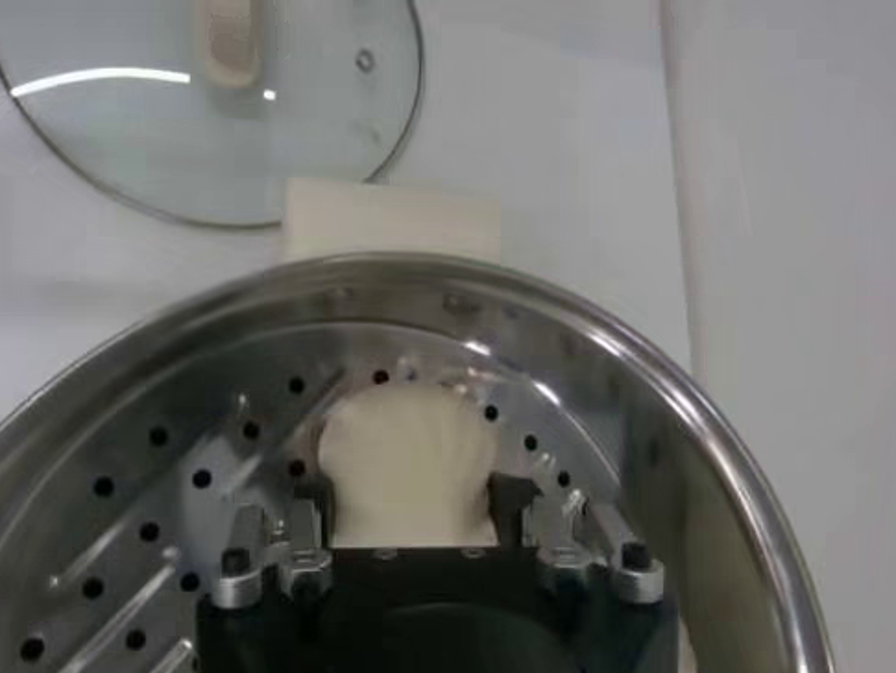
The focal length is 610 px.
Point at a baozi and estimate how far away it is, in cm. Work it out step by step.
Pixel: (409, 466)
Edge pixels: (320, 465), (494, 465)
Size in pixels = 494 - 320 = 174 px
Actual size: about 6.8 cm
Distance = focal length * actual size / size in pixels = 610 * 6.8 / 174 = 23.8 cm
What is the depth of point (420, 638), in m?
0.132
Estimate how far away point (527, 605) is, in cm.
14.7
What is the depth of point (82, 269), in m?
0.365
